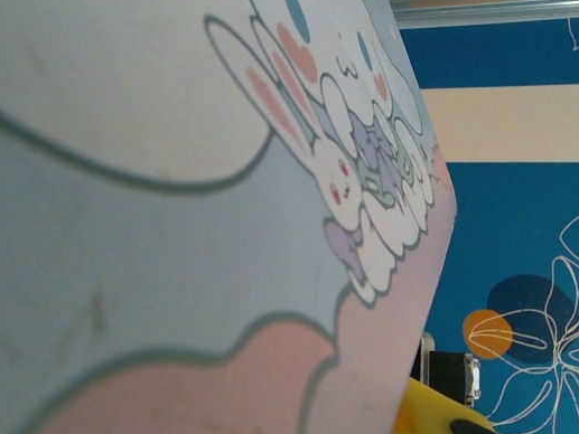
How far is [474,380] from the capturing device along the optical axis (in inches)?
8.30

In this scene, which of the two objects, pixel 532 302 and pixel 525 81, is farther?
pixel 525 81

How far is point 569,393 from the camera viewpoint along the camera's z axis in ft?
1.758

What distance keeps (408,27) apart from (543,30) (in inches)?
7.41

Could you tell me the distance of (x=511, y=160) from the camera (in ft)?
1.962

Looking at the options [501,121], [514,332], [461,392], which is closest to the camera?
[461,392]

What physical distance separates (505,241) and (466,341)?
0.464 ft

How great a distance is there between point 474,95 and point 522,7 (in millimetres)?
139

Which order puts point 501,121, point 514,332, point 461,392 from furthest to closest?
point 501,121 → point 514,332 → point 461,392

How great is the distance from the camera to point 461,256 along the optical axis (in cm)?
58.7

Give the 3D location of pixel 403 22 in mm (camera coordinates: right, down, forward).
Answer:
(171, -291, 652)

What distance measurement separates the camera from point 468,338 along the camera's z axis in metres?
0.567

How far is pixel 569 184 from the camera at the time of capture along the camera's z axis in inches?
22.80

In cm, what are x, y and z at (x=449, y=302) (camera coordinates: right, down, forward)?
(21.0, 11.2, 57.9)

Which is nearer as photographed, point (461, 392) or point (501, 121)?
point (461, 392)

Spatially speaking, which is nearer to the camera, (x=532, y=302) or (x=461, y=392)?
(x=461, y=392)

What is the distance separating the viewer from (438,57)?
2.105 feet

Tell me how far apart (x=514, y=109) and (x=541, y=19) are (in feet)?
0.464

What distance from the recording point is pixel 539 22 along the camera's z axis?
0.623 m

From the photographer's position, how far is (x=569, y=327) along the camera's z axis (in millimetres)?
549

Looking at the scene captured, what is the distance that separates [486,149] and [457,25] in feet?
0.640

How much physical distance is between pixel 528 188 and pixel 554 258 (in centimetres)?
9.7

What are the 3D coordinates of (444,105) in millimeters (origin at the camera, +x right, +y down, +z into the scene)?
(221, -160, 628)
